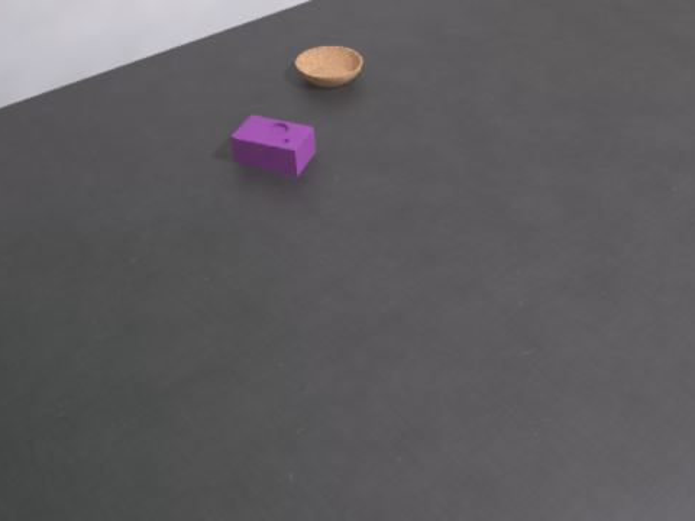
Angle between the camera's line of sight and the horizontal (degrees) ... 42
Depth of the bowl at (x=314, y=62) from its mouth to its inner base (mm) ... 20
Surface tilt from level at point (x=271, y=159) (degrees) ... 90
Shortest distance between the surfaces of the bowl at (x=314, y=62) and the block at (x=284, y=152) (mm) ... 127
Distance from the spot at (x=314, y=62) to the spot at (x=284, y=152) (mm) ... 250
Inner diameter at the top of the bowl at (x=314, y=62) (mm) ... 84
